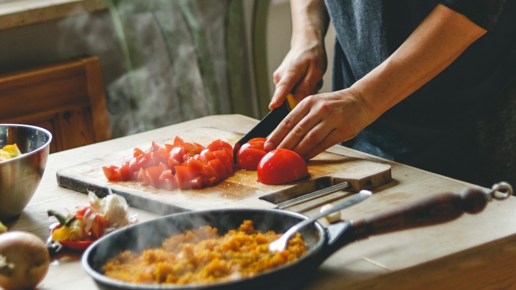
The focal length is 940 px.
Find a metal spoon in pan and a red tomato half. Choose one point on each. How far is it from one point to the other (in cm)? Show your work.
Metal spoon in pan: at (300, 225), depth ≈ 98.2 cm
Red tomato half: at (281, 167), depth ≈ 127.5 cm
Difference in the image plane ≈ 5.5 cm
Depth difference = 127.5 - 98.2 = 29.3 cm
Distance = sqrt(difference in the image plane^2 + depth difference^2) = sqrt(5.5^2 + 29.3^2) = 29.8 cm
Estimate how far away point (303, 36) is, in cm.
160.3
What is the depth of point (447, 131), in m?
1.459
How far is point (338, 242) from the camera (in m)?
0.993
